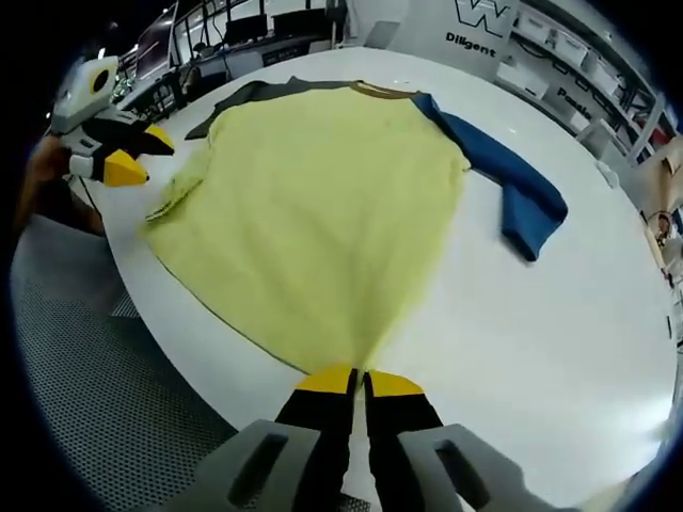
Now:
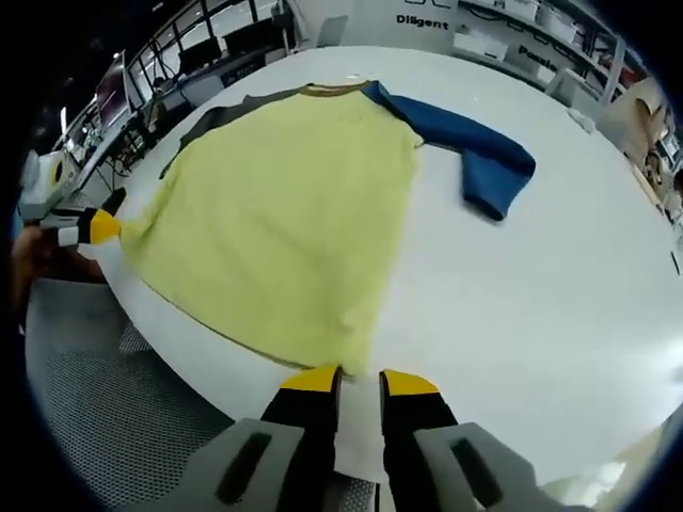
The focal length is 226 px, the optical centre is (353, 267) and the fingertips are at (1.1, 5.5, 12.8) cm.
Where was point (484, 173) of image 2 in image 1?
[523, 211]
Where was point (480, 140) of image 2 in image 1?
[522, 177]
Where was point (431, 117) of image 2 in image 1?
[480, 143]
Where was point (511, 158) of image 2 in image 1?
[548, 201]
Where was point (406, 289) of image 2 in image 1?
[436, 316]
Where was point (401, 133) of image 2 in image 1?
[451, 153]
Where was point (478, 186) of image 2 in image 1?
[516, 222]
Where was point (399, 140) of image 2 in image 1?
[448, 159]
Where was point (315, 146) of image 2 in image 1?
[362, 148]
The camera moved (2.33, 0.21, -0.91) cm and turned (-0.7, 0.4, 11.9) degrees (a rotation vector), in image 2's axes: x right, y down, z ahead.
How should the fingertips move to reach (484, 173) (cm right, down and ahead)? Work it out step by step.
Same point in image 1: (523, 211)
Lens distortion: too large to triangulate
Estimated depth ≈ 18.8 cm
Right of the camera ≈ 13.4 cm
Down from the camera ≈ -9.6 cm
Offset = (right, down, depth) - fingertips = (13.4, -9.6, 18.8) - (1.1, 5.5, 12.8) = (12.3, -15.1, 6.0) cm
Is that point where the fingertips would close? no
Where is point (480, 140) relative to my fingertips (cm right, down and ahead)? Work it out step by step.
Same point in image 1: (522, 177)
Lens distortion: too large to triangulate
Estimated depth ≈ 20.6 cm
Right of the camera ≈ 15.1 cm
Down from the camera ≈ -15.1 cm
Offset = (right, down, depth) - fingertips = (15.1, -15.1, 20.6) - (1.1, 5.5, 12.8) = (14.0, -20.6, 7.8) cm
Is that point where the fingertips would close? no
